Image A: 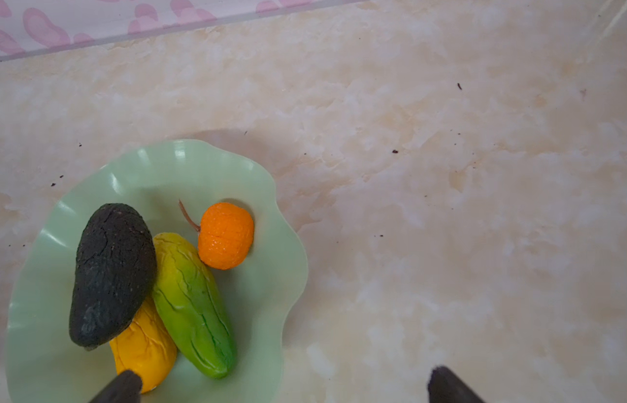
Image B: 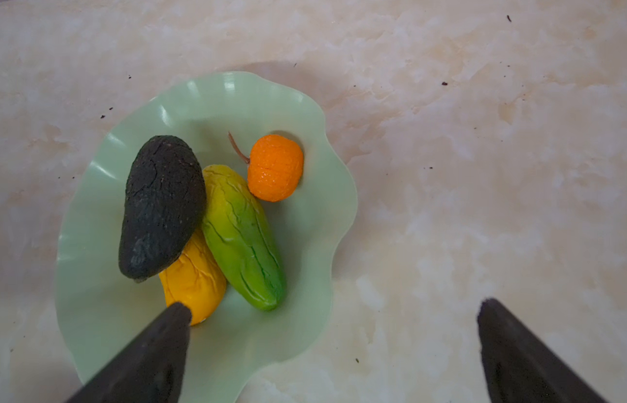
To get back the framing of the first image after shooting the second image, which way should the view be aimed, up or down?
up
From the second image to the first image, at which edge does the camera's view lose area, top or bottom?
bottom
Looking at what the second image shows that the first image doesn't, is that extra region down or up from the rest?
down
